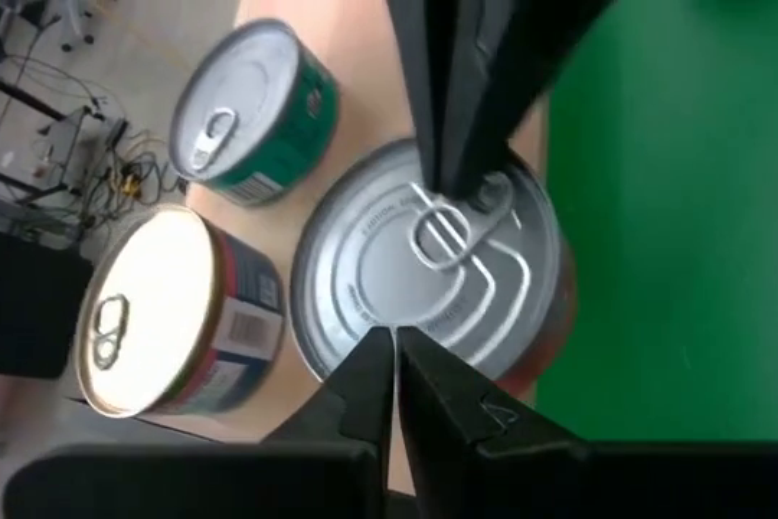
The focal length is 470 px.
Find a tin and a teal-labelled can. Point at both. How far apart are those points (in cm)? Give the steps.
Tin: pixel (179, 330), depth ≈ 16.7 cm
Teal-labelled can: pixel (255, 114), depth ≈ 20.4 cm
Gap in the image plane ≈ 9.1 cm
Depth gap = 20.4 - 16.7 = 3.7 cm
Straight-line distance = √(gap in the image plane² + depth gap²) = √(9.1² + 3.7²) = 9.8 cm
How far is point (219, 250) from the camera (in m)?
0.174
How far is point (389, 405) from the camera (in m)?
0.071
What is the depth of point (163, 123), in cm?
239.0
